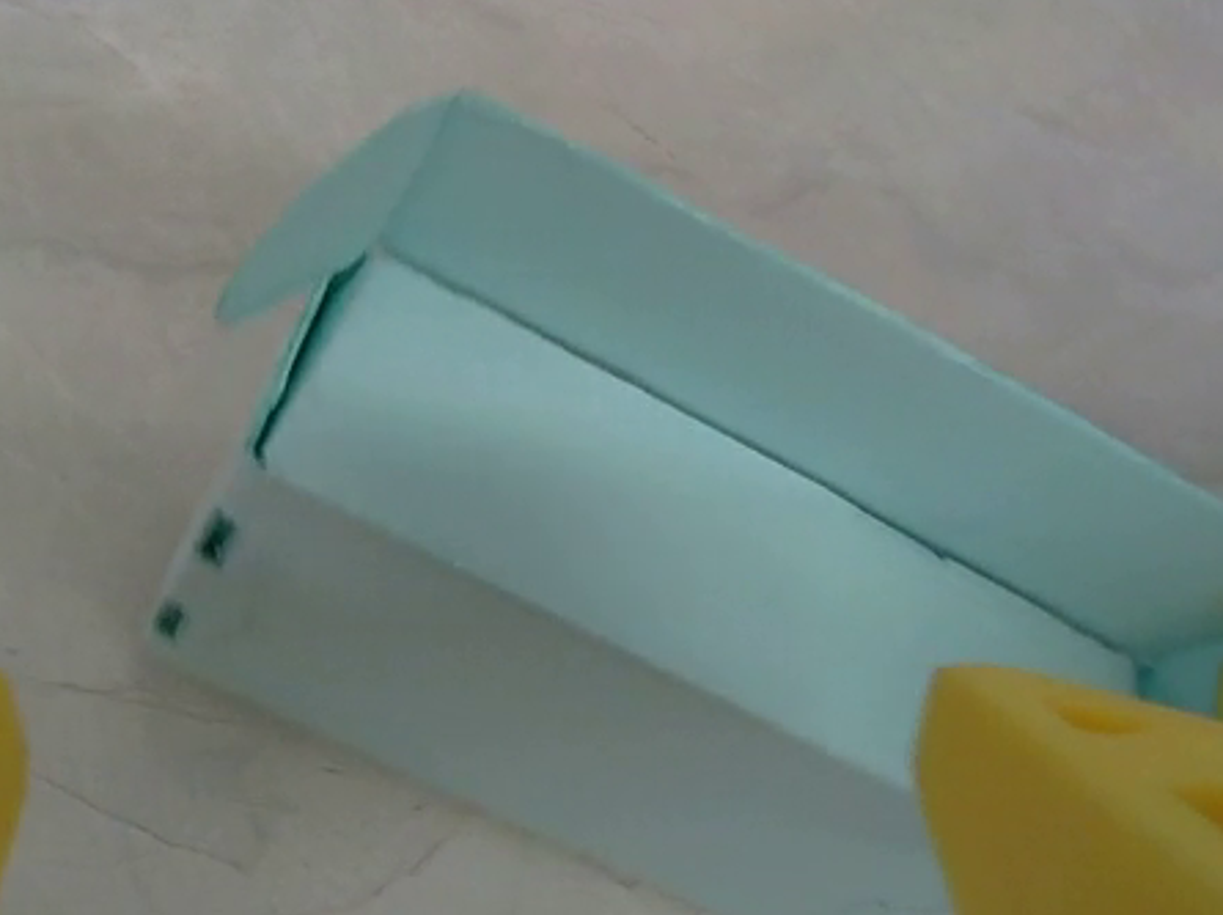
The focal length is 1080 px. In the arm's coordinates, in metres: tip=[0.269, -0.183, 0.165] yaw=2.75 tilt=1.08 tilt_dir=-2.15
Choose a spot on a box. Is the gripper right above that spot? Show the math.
Box: pixel (669, 592)
Where the gripper would land: (213, 902)
Offset right in the picture ~ 0.046 m
Offset up in the picture ~ 0.032 m
Picture right, in the arm's axes = (cos(yaw), sin(yaw)) = (cos(2.75), sin(2.75)) = (-0.924, 0.382)
Picture up, in the arm's axes = (-sin(yaw), cos(yaw)) = (-0.382, -0.924)
Move = offset right * picture right + offset up * picture up = 0.046 * (-0.924, 0.382) + 0.032 * (-0.382, -0.924) = (-0.055, -0.012) m
New position = tip + move = (0.269, -0.183) + (-0.055, -0.012) = (0.214, -0.195) m
Length of the move = sqrt((-0.055)**2 + (-0.012)**2) = 0.056 m
Lined up (within 0.02 m)? 0.056 >= 0.02, so no
